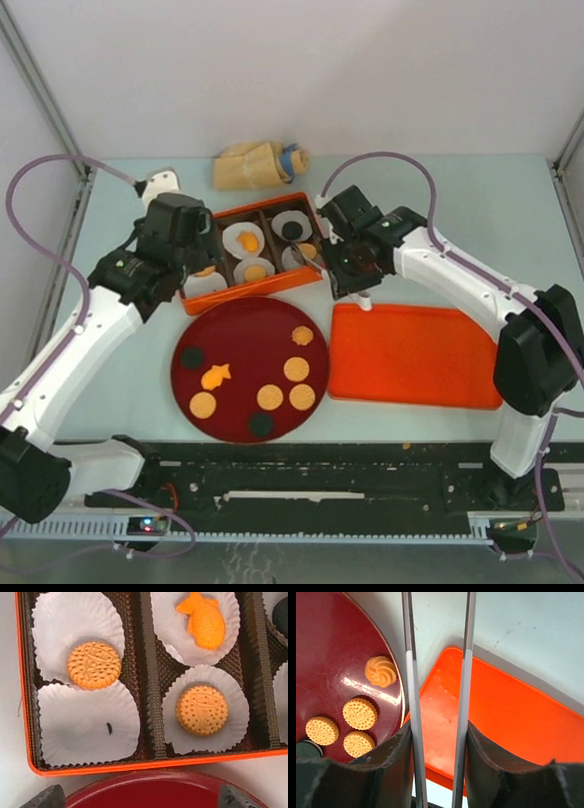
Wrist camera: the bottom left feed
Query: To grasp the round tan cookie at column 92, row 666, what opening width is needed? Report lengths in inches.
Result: about 2 in
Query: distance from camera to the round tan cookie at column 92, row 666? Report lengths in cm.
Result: about 36 cm
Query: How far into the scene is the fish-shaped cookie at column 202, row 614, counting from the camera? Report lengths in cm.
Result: about 38 cm
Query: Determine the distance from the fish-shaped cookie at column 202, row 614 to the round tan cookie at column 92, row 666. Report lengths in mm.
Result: about 118 mm
